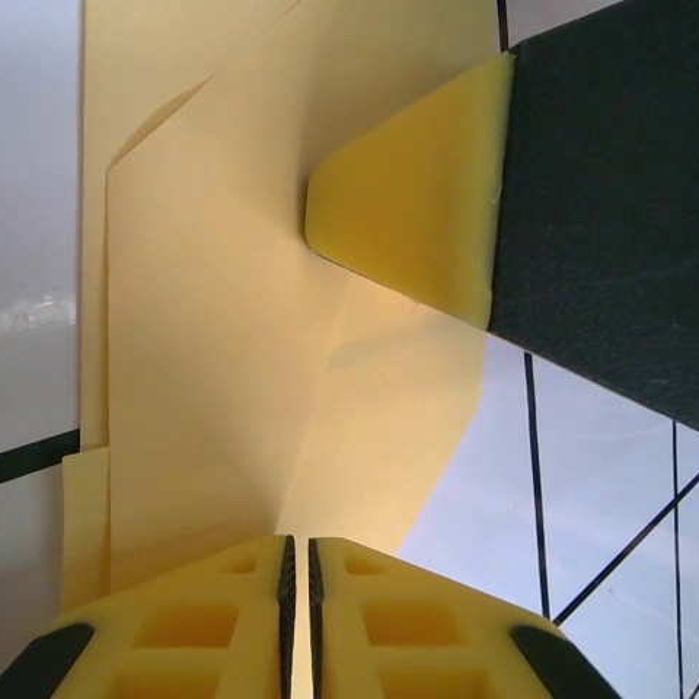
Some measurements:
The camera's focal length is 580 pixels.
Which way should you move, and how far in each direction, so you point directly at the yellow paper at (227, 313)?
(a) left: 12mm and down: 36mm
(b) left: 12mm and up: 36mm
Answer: (b) left: 12mm and up: 36mm
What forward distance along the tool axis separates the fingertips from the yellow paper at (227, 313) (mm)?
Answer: 19mm
